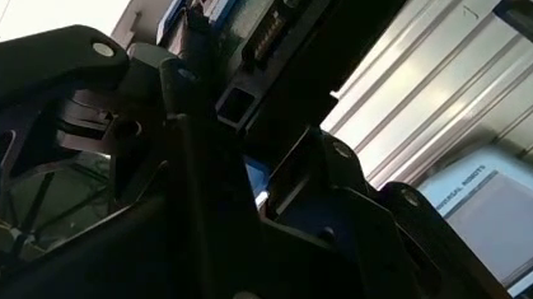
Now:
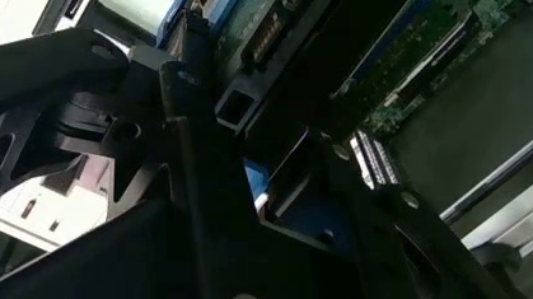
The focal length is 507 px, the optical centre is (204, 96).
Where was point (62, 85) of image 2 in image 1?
on the gripper
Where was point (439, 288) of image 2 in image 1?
on the gripper
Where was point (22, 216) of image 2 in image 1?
hidden
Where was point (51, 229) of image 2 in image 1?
hidden
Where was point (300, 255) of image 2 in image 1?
on the gripper
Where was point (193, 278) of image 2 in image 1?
on the gripper
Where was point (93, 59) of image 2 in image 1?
on the gripper
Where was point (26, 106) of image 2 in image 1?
on the gripper
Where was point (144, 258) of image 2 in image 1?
on the gripper
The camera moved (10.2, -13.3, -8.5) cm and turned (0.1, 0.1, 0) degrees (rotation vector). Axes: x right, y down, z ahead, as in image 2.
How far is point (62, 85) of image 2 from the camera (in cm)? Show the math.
Match in image 1: it moves with the camera, so can't triangulate
Depth by eye ≈ 9.7 cm
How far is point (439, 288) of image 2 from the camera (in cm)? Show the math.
Match in image 1: it moves with the camera, so can't triangulate
Depth by eye ≈ 9.8 cm
